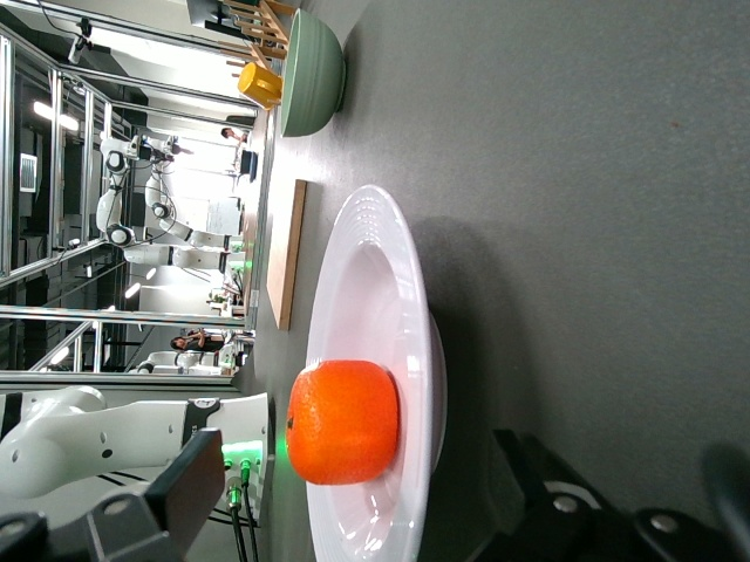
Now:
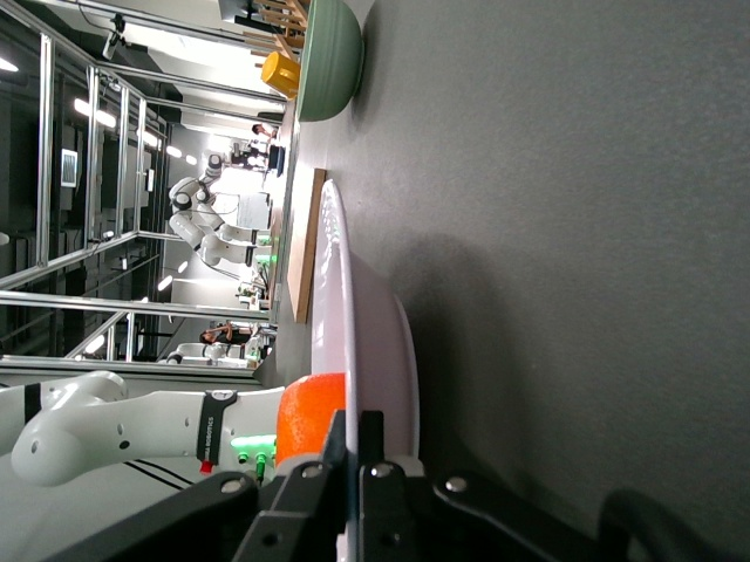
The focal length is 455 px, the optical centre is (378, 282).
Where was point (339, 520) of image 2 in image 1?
moved
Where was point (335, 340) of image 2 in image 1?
[330, 344]
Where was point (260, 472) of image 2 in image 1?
[245, 478]
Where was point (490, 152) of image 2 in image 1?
[472, 180]
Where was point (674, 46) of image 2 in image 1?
[616, 113]
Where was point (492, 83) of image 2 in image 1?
[473, 120]
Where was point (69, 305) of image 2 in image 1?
[32, 315]
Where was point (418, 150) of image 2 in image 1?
[405, 171]
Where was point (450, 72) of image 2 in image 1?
[434, 104]
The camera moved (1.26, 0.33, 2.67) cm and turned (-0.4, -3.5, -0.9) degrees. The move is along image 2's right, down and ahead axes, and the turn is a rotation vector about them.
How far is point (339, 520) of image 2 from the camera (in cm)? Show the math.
In image 1: it moved, so can't triangulate
Depth by eye ~ 12.5 cm
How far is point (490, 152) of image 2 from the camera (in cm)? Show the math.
In image 1: (472, 180)
Lens distortion: small
Corrected for the turn = (472, 180) rotated by (0.4, 3.5, 0.9) degrees = (503, 177)
Disparity in y = 177 - 152 = 25 px
Pixels from centre = 177 - 282 = -105 px
Depth = (focal length * move down - pixels from centre * move ahead) / disparity = (455 * 0.33 - (-105) * 2.67) / 25 = (150.15 - (-280.35)) / 25 = 430.5 / 25 = 17.2 cm
